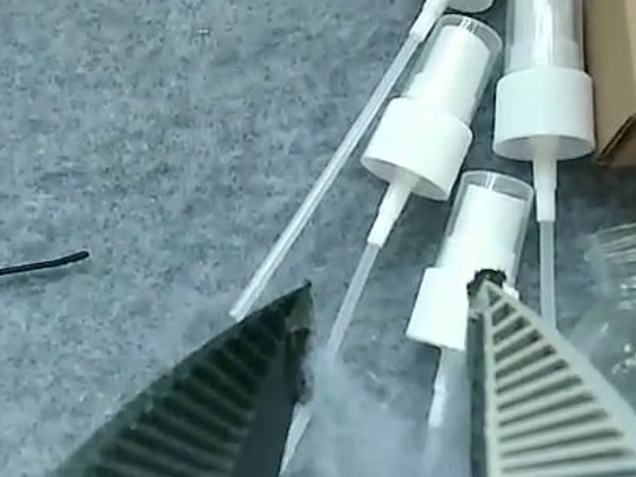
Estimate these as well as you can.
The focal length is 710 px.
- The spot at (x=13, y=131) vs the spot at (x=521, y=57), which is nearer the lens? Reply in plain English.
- Of the spot at (x=13, y=131) and the spot at (x=521, y=57), the lower depth value goes to the spot at (x=521, y=57).
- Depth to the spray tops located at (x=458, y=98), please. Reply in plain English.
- The spray tops located at (x=458, y=98) appears at a camera distance of 16.6 cm.
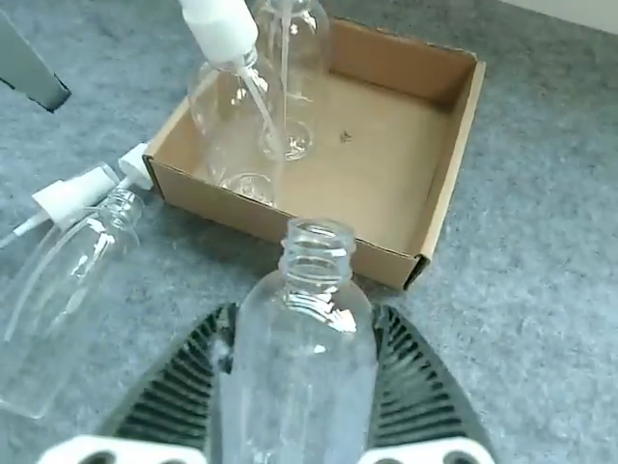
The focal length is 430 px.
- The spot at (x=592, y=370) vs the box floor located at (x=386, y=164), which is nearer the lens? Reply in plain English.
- Of the spot at (x=592, y=370) and the box floor located at (x=386, y=164), the lower depth value goes to the spot at (x=592, y=370).
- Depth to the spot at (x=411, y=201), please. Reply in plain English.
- The spot at (x=411, y=201) appears at a camera distance of 26.6 cm.
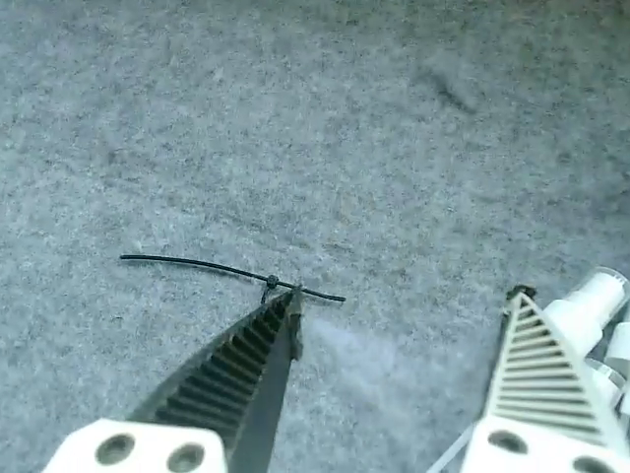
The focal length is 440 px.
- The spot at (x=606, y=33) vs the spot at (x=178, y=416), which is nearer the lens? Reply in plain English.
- Of the spot at (x=606, y=33) and the spot at (x=178, y=416), the lower depth value goes to the spot at (x=178, y=416).
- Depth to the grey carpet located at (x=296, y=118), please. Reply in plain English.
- The grey carpet located at (x=296, y=118) appears at a camera distance of 23.9 cm.
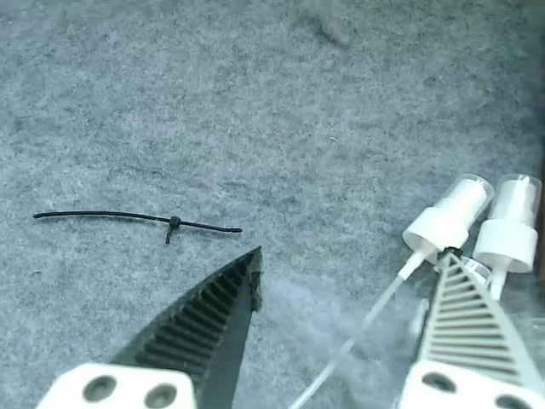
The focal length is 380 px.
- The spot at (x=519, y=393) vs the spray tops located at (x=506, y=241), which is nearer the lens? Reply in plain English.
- Of the spot at (x=519, y=393) and the spray tops located at (x=506, y=241), the lower depth value goes to the spot at (x=519, y=393).
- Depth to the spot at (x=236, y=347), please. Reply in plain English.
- The spot at (x=236, y=347) appears at a camera distance of 11.0 cm.
